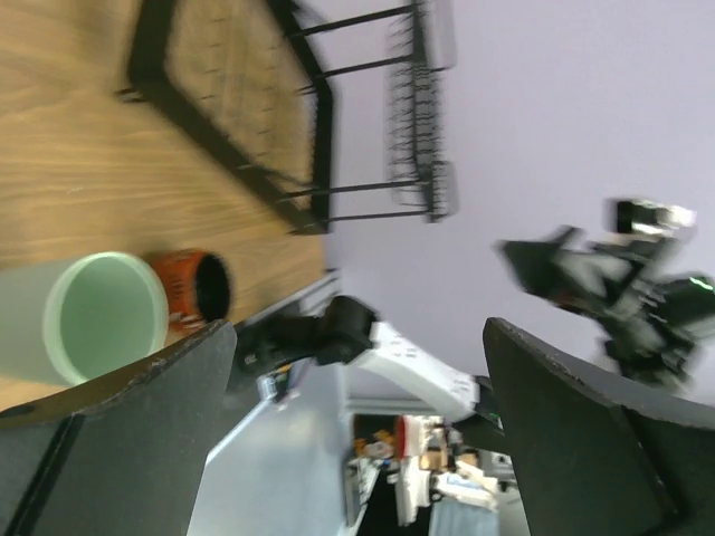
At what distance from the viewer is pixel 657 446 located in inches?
2.37

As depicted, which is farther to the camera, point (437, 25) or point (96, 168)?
point (437, 25)

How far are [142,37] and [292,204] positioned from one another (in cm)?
27.6

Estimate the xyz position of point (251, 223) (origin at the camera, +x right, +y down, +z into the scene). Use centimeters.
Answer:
(-14.9, -5.8, 61.4)

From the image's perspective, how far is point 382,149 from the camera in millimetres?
872

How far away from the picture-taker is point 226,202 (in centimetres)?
55.6

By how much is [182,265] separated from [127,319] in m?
0.119

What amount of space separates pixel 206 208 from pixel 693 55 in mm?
802

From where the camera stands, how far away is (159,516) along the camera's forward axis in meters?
0.095

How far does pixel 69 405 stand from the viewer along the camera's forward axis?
7.5 centimetres

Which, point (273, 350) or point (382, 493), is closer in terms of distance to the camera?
point (273, 350)

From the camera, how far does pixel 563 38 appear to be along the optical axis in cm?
75.6

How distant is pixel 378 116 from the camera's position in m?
0.863

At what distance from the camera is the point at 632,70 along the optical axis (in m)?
0.737

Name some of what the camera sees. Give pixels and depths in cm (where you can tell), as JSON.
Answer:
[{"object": "mint cup", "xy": [101, 318], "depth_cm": 28.7}, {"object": "mug", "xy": [196, 293]}, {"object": "rack", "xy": [268, 112], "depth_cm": 64.9}]

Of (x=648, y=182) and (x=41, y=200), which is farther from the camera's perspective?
(x=648, y=182)

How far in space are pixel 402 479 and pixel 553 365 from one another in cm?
141.5

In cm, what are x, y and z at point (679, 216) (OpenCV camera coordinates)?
(34.6, -5.3, 46.5)
